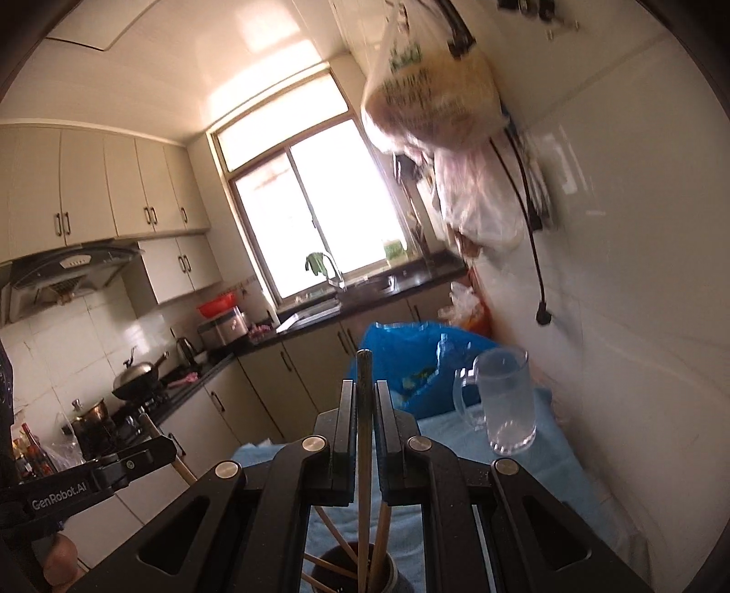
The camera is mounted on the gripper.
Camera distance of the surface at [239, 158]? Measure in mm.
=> 1913 mm
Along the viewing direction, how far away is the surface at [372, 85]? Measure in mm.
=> 363 mm
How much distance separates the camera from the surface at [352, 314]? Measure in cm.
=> 145.7 cm
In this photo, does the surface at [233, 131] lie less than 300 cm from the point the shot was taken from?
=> Yes
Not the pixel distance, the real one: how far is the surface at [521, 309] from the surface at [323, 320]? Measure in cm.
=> 102.6 cm
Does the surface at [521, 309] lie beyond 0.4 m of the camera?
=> Yes
